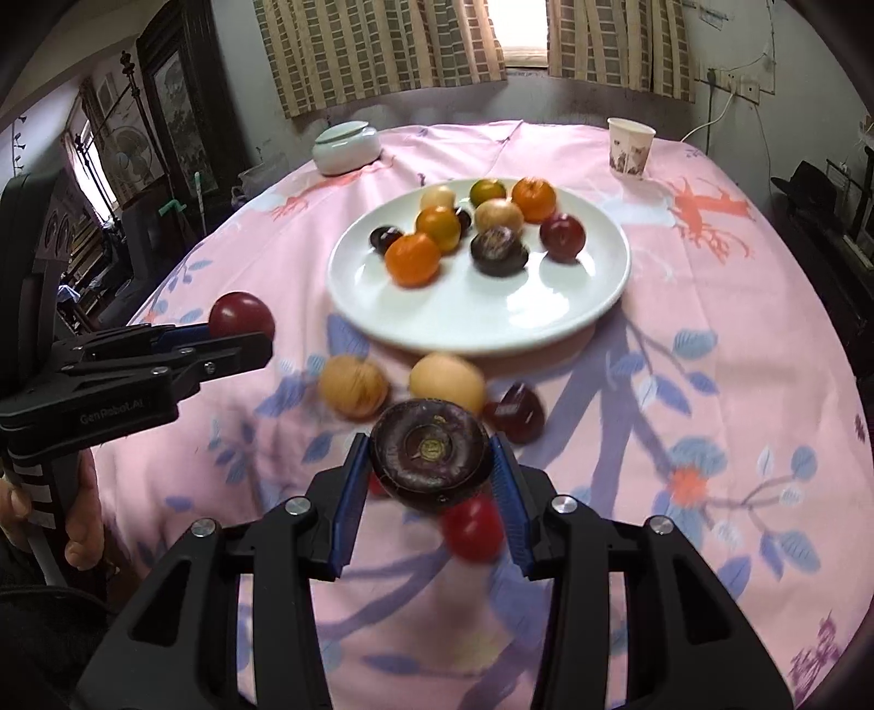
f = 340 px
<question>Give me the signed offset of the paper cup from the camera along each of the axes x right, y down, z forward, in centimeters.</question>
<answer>26.6, -29.8, 32.3</answer>
